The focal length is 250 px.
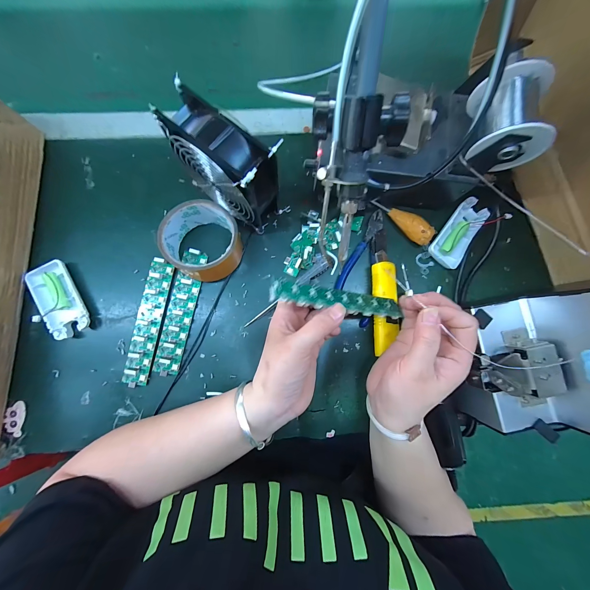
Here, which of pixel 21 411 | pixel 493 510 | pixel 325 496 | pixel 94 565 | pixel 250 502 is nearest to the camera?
pixel 94 565

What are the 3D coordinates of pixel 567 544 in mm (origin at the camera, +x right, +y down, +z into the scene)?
(1073, 985, 997)

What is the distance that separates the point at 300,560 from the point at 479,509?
1.220 meters

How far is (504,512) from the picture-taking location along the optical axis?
990mm

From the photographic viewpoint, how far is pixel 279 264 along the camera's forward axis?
1.115 feet

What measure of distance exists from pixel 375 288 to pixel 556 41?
33.5 centimetres

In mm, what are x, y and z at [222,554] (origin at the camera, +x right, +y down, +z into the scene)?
(-51, 185, 180)

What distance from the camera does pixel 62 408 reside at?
0.315 metres

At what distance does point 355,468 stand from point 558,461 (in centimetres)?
122.6

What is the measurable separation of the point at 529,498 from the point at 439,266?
4.248 ft

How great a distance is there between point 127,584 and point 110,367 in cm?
21.9

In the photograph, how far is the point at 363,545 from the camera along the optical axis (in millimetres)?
212

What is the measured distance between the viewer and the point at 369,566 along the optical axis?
0.201 m

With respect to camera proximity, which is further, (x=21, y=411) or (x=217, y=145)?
(x=21, y=411)

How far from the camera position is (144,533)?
0.663ft

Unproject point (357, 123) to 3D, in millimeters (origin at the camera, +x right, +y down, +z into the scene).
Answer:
(42, -115, 171)

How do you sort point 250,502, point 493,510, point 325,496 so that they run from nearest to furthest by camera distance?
point 250,502
point 325,496
point 493,510

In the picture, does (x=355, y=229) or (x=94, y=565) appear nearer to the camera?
(x=94, y=565)

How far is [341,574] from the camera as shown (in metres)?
0.198

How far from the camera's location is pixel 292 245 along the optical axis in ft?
1.080

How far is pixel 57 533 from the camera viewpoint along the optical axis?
18.6cm

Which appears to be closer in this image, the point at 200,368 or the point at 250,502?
the point at 250,502

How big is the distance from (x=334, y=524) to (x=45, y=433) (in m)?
0.357
